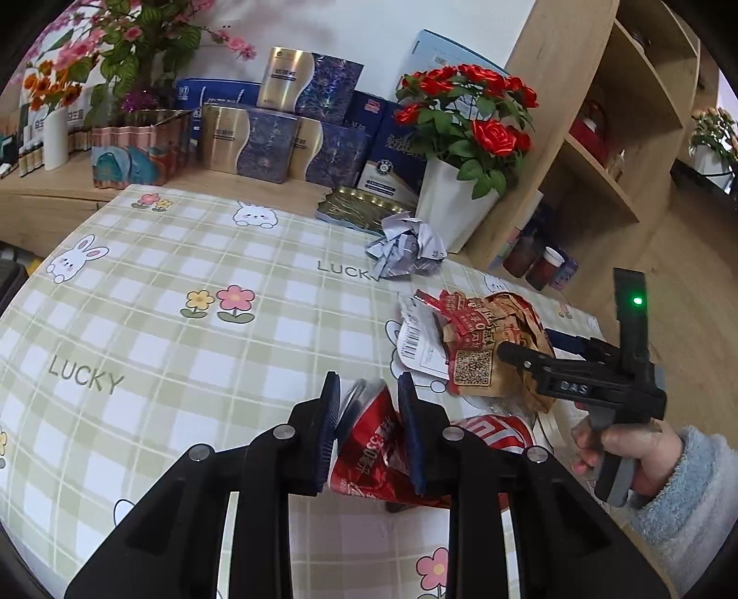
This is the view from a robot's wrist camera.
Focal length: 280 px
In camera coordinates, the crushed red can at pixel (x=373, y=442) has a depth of 0.09 m.
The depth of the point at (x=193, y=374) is 0.20 m.
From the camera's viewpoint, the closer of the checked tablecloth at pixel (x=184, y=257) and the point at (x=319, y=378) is the point at (x=319, y=378).
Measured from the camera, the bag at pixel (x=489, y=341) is 0.25 m away.
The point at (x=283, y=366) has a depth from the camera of 0.24 m.
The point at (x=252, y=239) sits 0.36 m from the camera.
